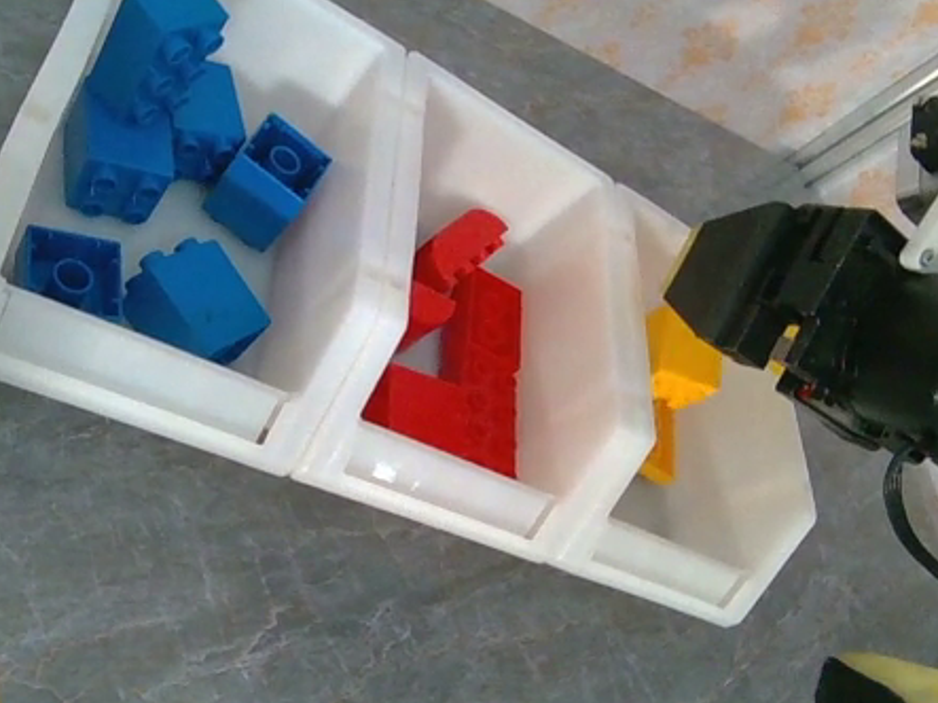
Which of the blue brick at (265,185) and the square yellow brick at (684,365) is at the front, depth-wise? Comparing the blue brick at (265,185) and the square yellow brick at (684,365), the smaller distance from the camera belongs to the blue brick.
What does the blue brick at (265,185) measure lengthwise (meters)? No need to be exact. Physically, the blue brick at (265,185) is about 0.05 meters in length.
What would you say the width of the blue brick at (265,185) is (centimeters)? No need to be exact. The real-world width of the blue brick at (265,185) is close to 3 centimeters.
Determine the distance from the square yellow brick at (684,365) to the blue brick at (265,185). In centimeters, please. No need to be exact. The Euclidean distance from the square yellow brick at (684,365) to the blue brick at (265,185) measures 22 centimeters.
